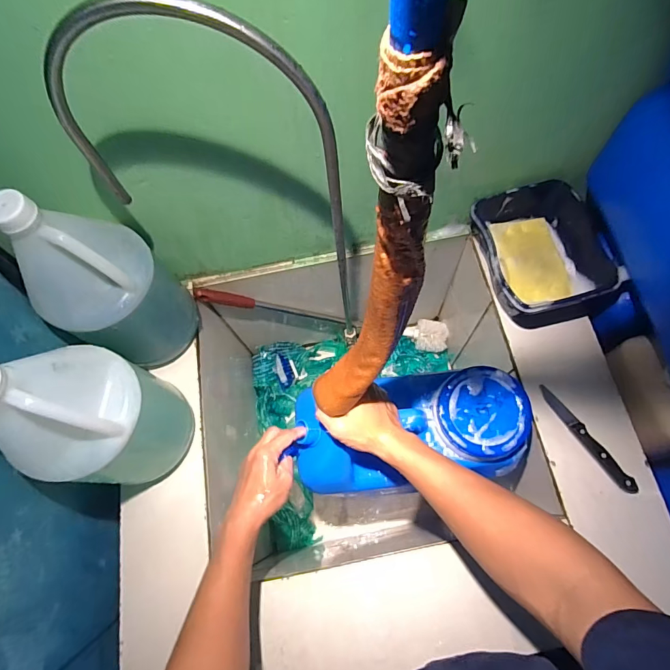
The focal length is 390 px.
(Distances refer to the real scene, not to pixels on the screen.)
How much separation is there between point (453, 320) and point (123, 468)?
2.388ft

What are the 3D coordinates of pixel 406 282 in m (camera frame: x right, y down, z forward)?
(0.051, -0.037, 0.283)

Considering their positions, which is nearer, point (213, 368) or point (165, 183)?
point (165, 183)

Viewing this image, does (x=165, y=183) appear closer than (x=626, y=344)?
Yes

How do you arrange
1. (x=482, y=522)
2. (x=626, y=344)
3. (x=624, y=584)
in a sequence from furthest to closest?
(x=626, y=344), (x=482, y=522), (x=624, y=584)

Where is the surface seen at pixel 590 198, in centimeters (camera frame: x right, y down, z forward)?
(38.1, -20.1, 58.4)

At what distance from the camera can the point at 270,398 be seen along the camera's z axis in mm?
955

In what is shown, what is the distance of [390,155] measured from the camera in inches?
7.82

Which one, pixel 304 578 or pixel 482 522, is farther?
pixel 304 578

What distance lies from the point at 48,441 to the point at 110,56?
367 mm

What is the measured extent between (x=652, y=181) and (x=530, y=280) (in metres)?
0.184

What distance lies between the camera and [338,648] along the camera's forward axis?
48.2 cm

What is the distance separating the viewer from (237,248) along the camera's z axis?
2.136 feet

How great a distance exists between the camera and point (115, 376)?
44.5 centimetres

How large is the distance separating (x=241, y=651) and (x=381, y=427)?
10.38 inches

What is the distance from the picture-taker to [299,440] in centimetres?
53.1

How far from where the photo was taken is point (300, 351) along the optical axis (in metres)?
0.983

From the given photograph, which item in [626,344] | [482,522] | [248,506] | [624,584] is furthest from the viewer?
[626,344]

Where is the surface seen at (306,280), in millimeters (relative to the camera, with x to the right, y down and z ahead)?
(-58, -112, 838)

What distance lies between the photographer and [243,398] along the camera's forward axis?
95.6 cm

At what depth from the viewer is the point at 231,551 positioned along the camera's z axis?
1.389 ft

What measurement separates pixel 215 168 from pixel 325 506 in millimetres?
714

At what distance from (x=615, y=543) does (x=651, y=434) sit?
172 mm
